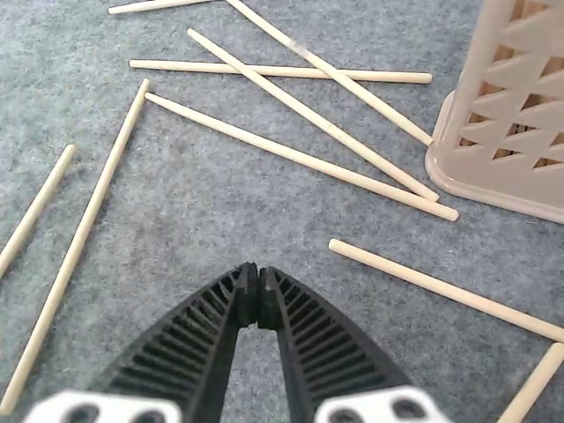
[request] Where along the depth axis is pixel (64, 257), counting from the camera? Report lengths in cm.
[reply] roughly 20.4 cm
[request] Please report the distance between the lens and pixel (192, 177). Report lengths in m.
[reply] roughly 0.219 m
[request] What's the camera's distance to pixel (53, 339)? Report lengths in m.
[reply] roughly 0.184 m
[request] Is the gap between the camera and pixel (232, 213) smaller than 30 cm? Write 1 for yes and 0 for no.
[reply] 1
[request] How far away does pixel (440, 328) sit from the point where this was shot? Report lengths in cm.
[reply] roughly 16.7 cm
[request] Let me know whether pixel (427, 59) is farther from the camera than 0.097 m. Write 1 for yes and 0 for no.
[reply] 1
